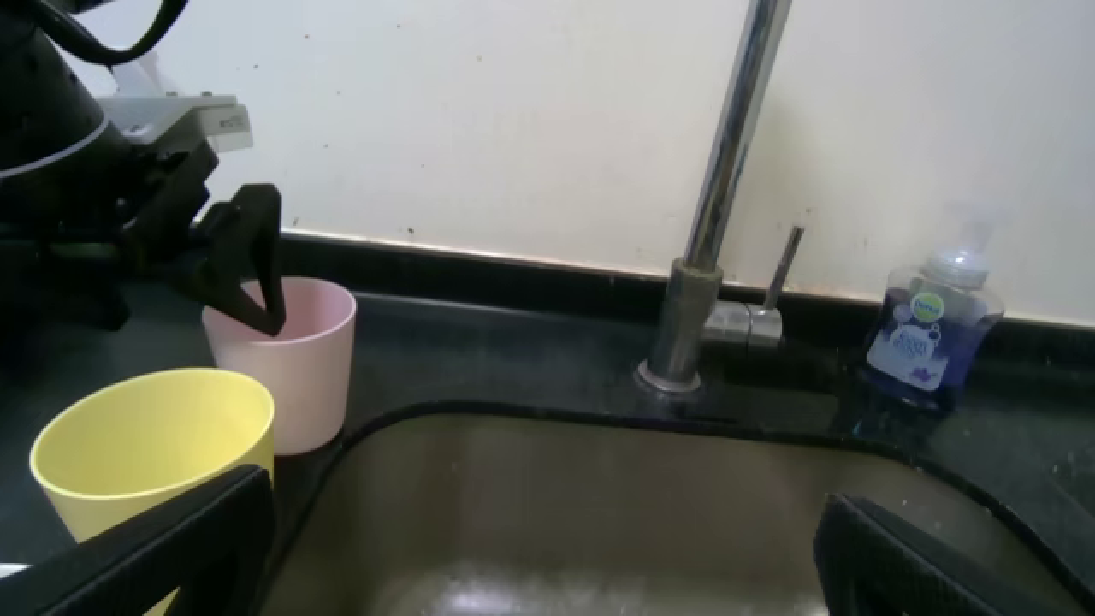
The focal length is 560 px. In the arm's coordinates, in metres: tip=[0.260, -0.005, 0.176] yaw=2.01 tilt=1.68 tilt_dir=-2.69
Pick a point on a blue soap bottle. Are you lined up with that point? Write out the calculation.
Blue soap bottle: pixel (933, 325)
Going straight down, the gripper lands: below the image
Error right in the image ≈ 0.288 m
Error up in the image ≈ 0.322 m
Image right, in the arm's axes = (cos(yaw), sin(yaw)) = (cos(2.01), sin(2.01)) = (-0.425, 0.905)
Image up, in the arm's axes = (-sin(yaw), cos(yaw)) = (-0.905, -0.425)
Move = error right × image right + error up × image up = 0.288 × (-0.425, 0.905) + 0.322 × (-0.905, -0.425) = (-0.414, 0.124) m
Goal = tip + move = (0.260, -0.005) + (-0.414, 0.124) = (-0.154, 0.119) m
Length of the move = √((-0.414)² + 0.124²) = 0.432 m
Lined up (within 0.02 m)? 0.432 ≥ 0.02, so no
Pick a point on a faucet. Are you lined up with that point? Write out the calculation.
Faucet: pixel (719, 206)
Going straight down, the gripper lands: below the image
Error right in the image ≈ 0.103 m
Error up in the image ≈ 0.318 m
Image right, in the arm's axes = (cos(yaw), sin(yaw)) = (cos(2.01), sin(2.01)) = (-0.425, 0.905)
Image up, in the arm's axes = (-sin(yaw), cos(yaw)) = (-0.905, -0.425)
Move = error right × image right + error up × image up = 0.103 × (-0.425, 0.905) + 0.318 × (-0.905, -0.425) = (-0.332, -0.042) m
Goal = tip + move = (0.260, -0.005) + (-0.332, -0.042) = (-0.072, -0.047) m
Length of the move = √((-0.332)² + (-0.042)²) = 0.335 m
Lined up (within 0.02 m)? 0.335 ≥ 0.02, so no
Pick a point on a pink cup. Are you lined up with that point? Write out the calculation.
Pink cup: pixel (300, 361)
Going straight down, the gripper lands: below the image
Error right in the image ≈ -0.132 m
Error up in the image ≈ 0.159 m
Image right, in the arm's axes = (cos(yaw), sin(yaw)) = (cos(2.01), sin(2.01)) = (-0.425, 0.905)
Image up, in the arm's axes = (-sin(yaw), cos(yaw)) = (-0.905, -0.425)
Move = error right × image right + error up × image up = -0.132 × (-0.425, 0.905) + 0.159 × (-0.905, -0.425) = (-0.088, -0.187) m
Goal = tip + move = (0.260, -0.005) + (-0.088, -0.187) = (0.172, -0.192) m
Length of the move = √((-0.088)² + (-0.187)²) = 0.207 m
Lined up (within 0.02 m)? 0.207 ≥ 0.02, so no
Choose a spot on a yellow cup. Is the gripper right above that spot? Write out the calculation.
Yellow cup: pixel (146, 452)
Going straight down, the gripper lands: below the image
Error right in the image ≈ -0.177 m
Error up in the image ≈ 0.103 m
Image right, in the arm's axes = (cos(yaw), sin(yaw)) = (cos(2.01), sin(2.01)) = (-0.425, 0.905)
Image up, in the arm's axes = (-sin(yaw), cos(yaw)) = (-0.905, -0.425)
Move = error right × image right + error up × image up = -0.177 × (-0.425, 0.905) + 0.103 × (-0.905, -0.425) = (-0.018, -0.204) m
Goal = tip + move = (0.260, -0.005) + (-0.018, -0.204) = (0.242, -0.209) m
Length of the move = √((-0.018)² + (-0.204)²) = 0.205 m
Lined up (within 0.02 m)? 0.205 ≥ 0.02, so no
